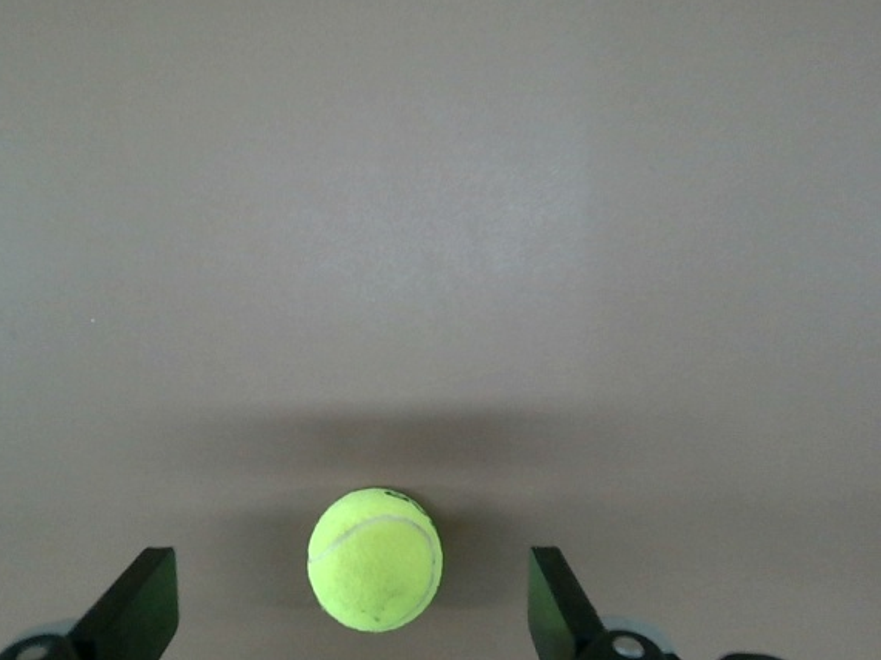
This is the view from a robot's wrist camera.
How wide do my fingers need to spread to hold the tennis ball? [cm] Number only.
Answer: 6.5
